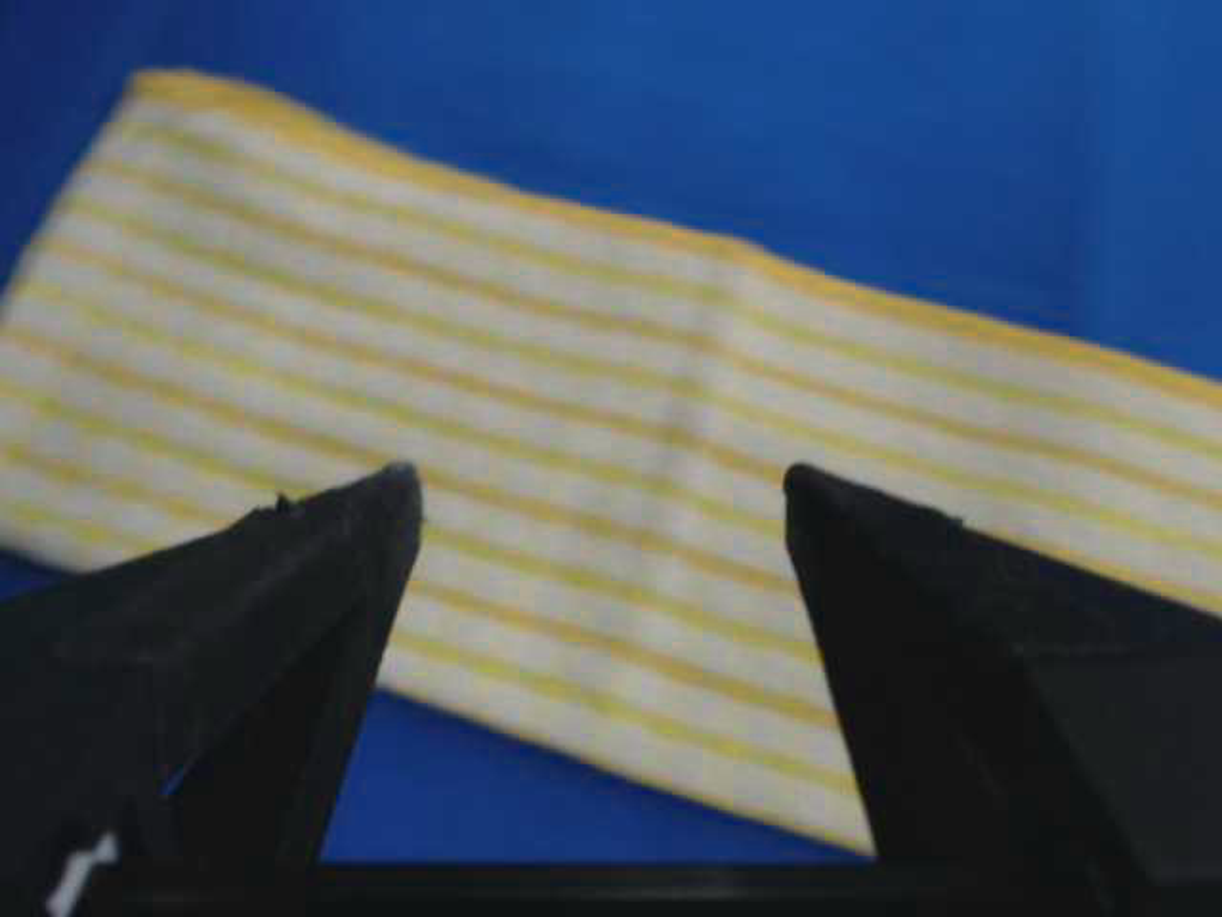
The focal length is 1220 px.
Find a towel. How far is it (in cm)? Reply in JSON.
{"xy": [632, 478], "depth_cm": 28.8}
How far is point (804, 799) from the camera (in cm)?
26.1
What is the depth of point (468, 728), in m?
0.267
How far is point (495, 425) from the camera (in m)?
0.292
